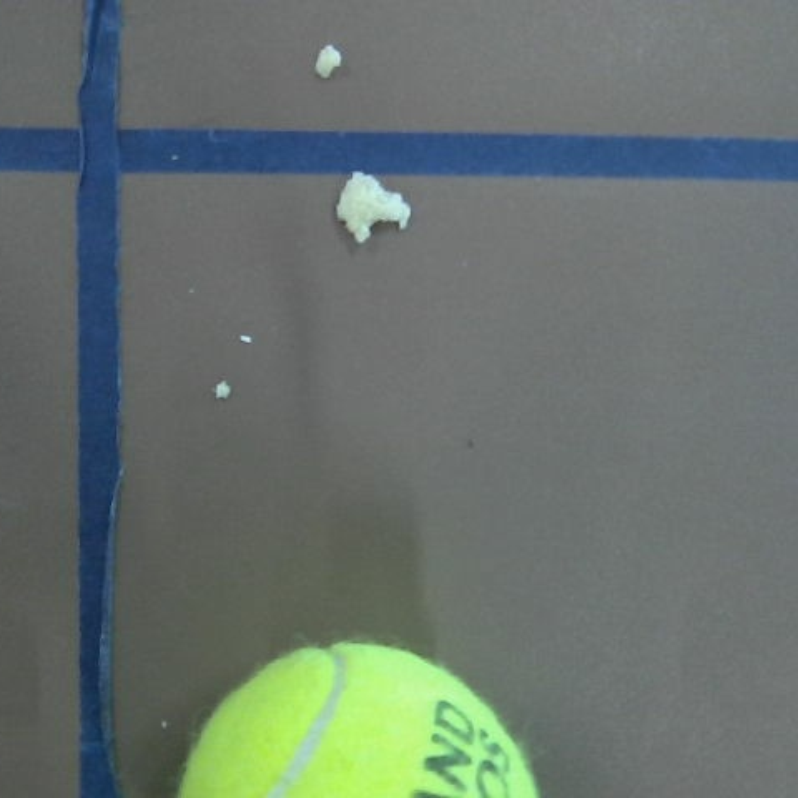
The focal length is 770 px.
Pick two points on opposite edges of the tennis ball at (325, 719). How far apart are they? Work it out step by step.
True size ~ 5.5 cm
Opposite edges: (210, 719), (499, 719)
Apparent size = 499 - 210 = 289 px
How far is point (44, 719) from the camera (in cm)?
17.9
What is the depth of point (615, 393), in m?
0.183
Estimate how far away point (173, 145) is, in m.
0.178
